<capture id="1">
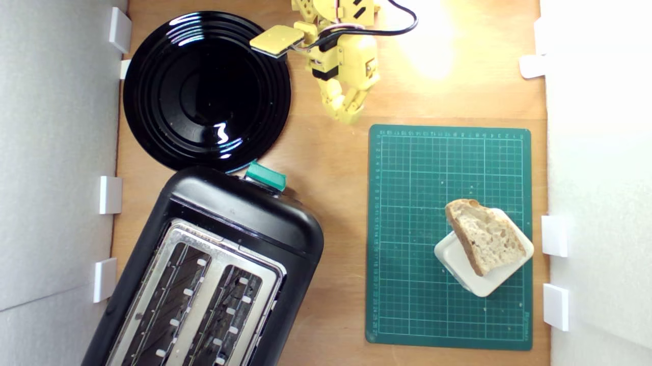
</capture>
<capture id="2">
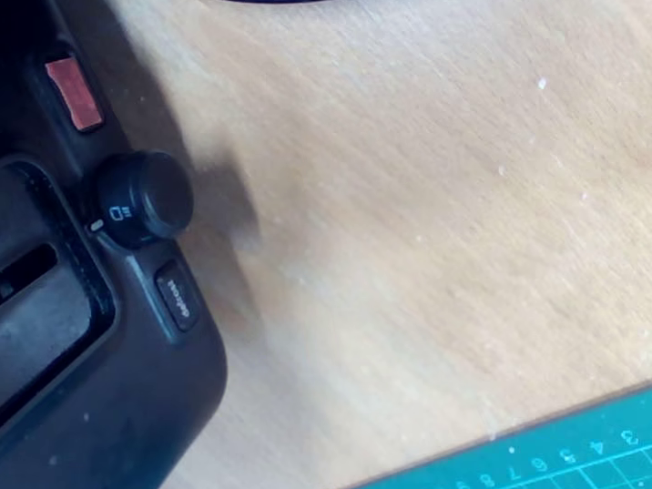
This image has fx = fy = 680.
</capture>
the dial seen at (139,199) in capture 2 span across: 0.036 m.
